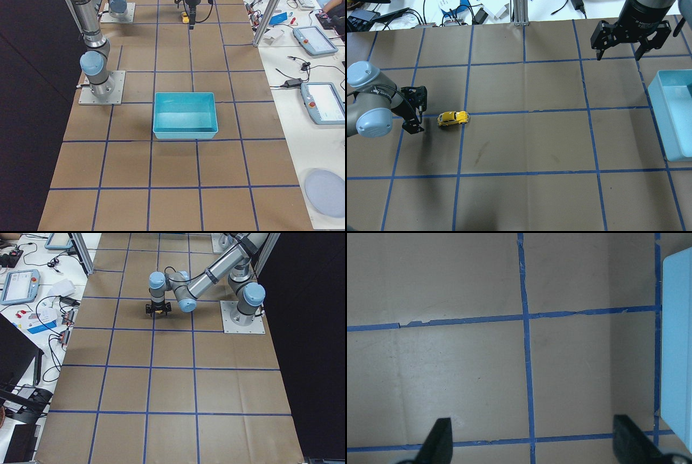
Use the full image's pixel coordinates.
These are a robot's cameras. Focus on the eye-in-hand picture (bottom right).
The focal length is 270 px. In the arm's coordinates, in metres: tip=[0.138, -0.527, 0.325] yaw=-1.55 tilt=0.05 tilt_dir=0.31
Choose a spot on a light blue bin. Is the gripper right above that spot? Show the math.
Light blue bin: at (677, 332)
Spot straight below the gripper: (520, 346)
Error right in the image ≈ 0.256 m
Error up in the image ≈ 0.024 m
Image right, in the arm's axes = (cos(yaw), sin(yaw)) = (cos(-1.55), sin(-1.55)) = (0.021, -1.000)
Image up, in the arm's axes = (-sin(yaw), cos(yaw)) = (1.000, 0.021)
Move = error right * image right + error up * image up = 0.256 * (0.021, -1.000) + 0.024 * (1.000, 0.021) = (0.029, -0.255) m
Goal = tip + move = (0.138, -0.527) + (0.029, -0.255) = (0.167, -0.782) m
Length of the move = sqrt(0.029^2 + (-0.255)^2) = 0.257 m
Lined up (within 0.02 m)? 0.257 >= 0.02, so no
